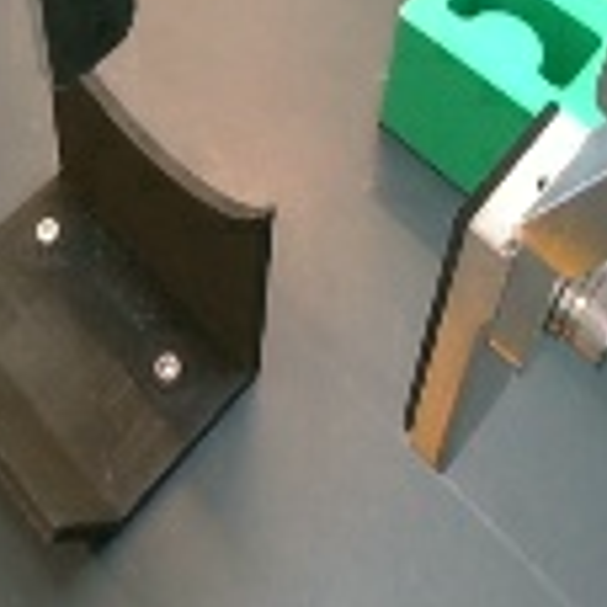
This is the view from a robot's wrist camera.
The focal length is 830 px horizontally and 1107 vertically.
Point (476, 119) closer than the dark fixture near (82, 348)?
no

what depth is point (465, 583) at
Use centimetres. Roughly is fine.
31 cm

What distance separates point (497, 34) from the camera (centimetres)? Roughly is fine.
38 cm

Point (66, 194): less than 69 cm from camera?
yes

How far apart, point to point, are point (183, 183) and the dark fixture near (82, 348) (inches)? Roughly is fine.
3 in

